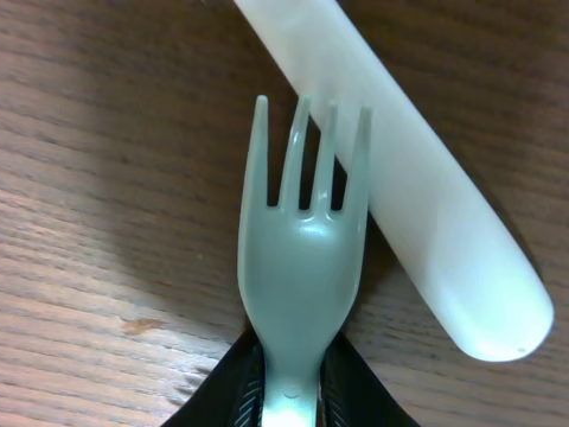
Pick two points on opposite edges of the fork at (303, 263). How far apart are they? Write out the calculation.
Physical span ≈ 2.6 cm
Edge pixels: (239, 257), (360, 269)
Span in the image = √((360 − 239)² + (269 − 257)²) = 122 px
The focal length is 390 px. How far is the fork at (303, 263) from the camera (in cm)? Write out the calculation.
Depth = focal length × physical span / span in the image = 390 × 2.6 / 122 = 8.3 cm
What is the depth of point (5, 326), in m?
0.095
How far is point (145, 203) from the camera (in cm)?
8.1
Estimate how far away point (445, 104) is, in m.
0.072
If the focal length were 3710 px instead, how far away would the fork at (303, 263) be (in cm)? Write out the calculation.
Depth = focal length × physical span / span in the image = 3710 × 2.6 / 122 = 79.1 cm
